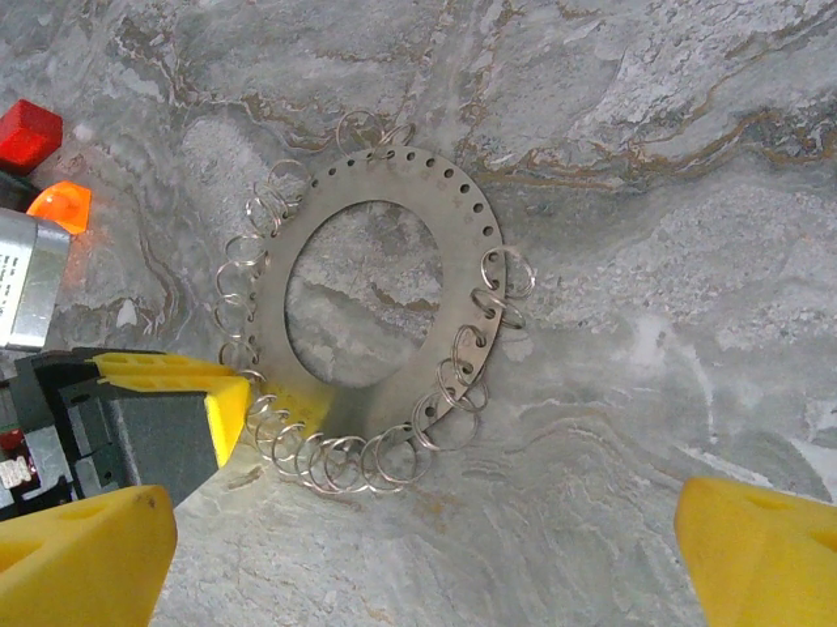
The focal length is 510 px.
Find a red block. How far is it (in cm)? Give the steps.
Pixel: (28, 131)
Endpoints: (31, 102), (31, 171)
Size in pixels = 171 - 102 = 69 px
Actual size ≈ 5.6 cm
Depth = focal length * actual size / size in pixels = 510 * 5.6 / 69 = 41.4 cm
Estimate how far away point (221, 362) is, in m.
0.27
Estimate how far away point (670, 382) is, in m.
0.16
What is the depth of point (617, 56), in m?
0.19
